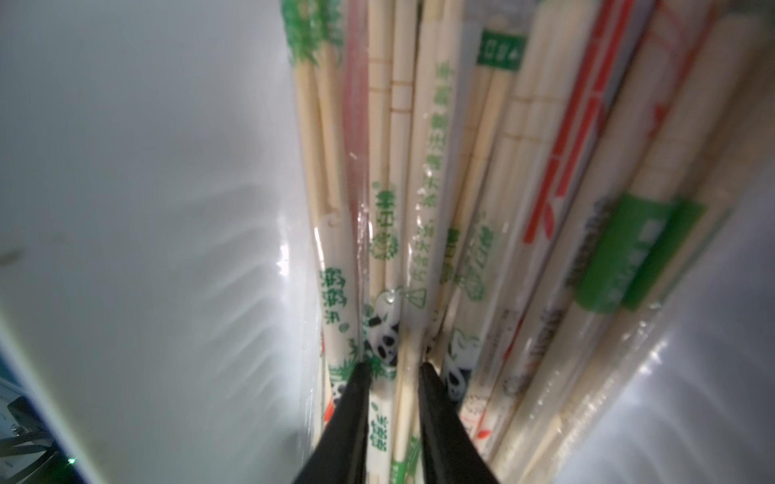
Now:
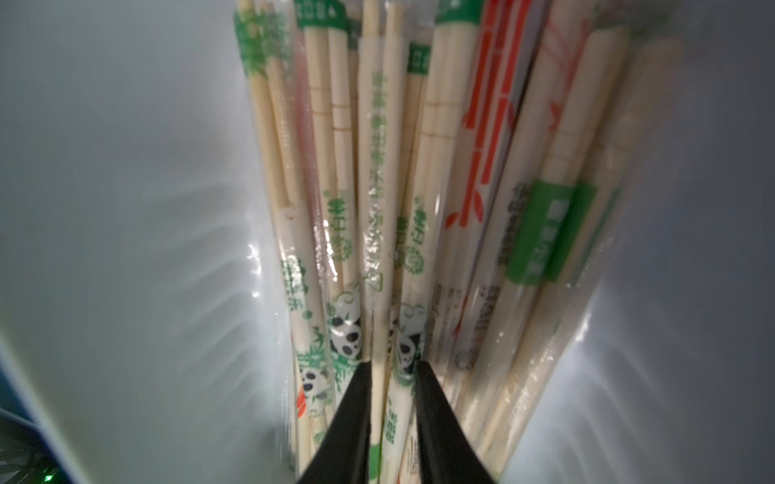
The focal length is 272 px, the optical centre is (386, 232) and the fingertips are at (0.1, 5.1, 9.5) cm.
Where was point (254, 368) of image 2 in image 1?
[278, 374]
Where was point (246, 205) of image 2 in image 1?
[279, 206]
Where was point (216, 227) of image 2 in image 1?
[244, 230]
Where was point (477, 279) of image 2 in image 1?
[537, 300]
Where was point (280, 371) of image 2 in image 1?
[306, 379]
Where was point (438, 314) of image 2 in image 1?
[488, 336]
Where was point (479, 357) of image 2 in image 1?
[532, 385]
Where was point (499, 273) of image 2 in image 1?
[565, 296]
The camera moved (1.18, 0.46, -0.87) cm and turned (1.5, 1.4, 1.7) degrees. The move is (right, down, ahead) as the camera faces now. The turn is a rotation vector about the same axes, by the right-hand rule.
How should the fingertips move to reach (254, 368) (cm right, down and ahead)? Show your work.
Same point in image 1: (278, 374)
Lens distortion: small
Corrected for the turn = (278, 374) rotated by (-1.5, -1.4, -1.7) degrees = (273, 388)
Shift in y = 388 - 368 = 20 px
Pixels from centre = 388 - 232 = 156 px
Depth = (focal length * move down - pixels from centre * move ahead) / shift = (272 * 0.46 - 156 * (-0.87)) / 20 = (125.12 - (-135.72)) / 20 = 260.84 / 20 = 13.0 cm
Right of the camera ≈ -6.4 cm
Down from the camera ≈ 6.1 cm
Offset = (right, down, depth) - fingertips = (-6.4, 6.1, 13.0) - (0.1, 5.1, 9.5) = (-6.5, 1.0, 3.5) cm
Is that point where the fingertips would close? no
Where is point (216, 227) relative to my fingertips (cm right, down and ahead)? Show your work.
Same point in image 1: (244, 230)
Lens distortion: small
Corrected for the turn = (244, 230) rotated by (-1.5, -1.4, -1.7) degrees = (235, 242)
Shift in x = 235 - 216 = 19 px
Pixels from centre = 235 - 386 = -151 px
Depth = (focal length * move right - pixels from centre * move ahead) / shift = (272 * 1.18 - (-151) * (-0.87)) / 19 = (320.96 - 131.37) / 19 = 189.59 / 19 = 10.0 cm
Right of the camera = (x - centre x) * depth / focal length = (216 - 386) * 10.0 / 272 = -6.2 cm
Down from the camera = (y - centre y) * depth / focal length = (227 - 232) * 10.0 / 272 = -0.2 cm
Offset = (right, down, depth) - fingertips = (-6.2, -0.2, 10.0) - (0.1, 5.1, 9.5) = (-6.3, -5.3, 0.5) cm
Is that point where the fingertips would close? no
